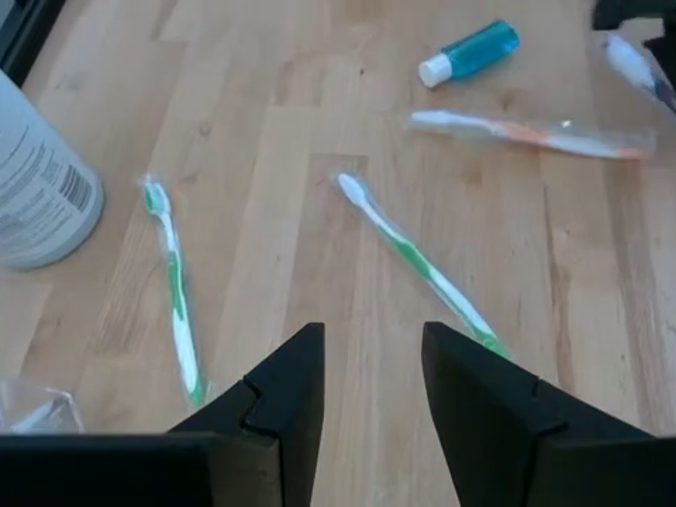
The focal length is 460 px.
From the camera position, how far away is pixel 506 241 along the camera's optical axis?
0.341 metres

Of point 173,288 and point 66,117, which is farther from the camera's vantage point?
point 66,117

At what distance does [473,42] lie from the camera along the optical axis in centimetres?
39.8

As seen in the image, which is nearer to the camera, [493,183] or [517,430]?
[517,430]

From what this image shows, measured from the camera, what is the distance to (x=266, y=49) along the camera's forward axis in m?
0.438

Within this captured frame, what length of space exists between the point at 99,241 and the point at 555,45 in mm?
432

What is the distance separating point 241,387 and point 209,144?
358 mm

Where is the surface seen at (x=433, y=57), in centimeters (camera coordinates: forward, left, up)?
(42.1, -8.7, 18.1)

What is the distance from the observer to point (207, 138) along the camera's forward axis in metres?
0.398

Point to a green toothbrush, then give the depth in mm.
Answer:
[417, 268], 326 mm

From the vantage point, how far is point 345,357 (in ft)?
1.025

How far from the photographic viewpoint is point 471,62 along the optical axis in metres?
0.395

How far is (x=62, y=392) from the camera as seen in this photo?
0.314 m

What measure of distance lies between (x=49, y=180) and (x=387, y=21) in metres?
0.331

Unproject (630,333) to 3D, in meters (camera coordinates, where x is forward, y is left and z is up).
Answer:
(0.307, -0.196, -0.053)

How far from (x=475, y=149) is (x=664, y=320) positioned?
0.596 feet

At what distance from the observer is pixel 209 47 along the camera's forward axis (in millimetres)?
445
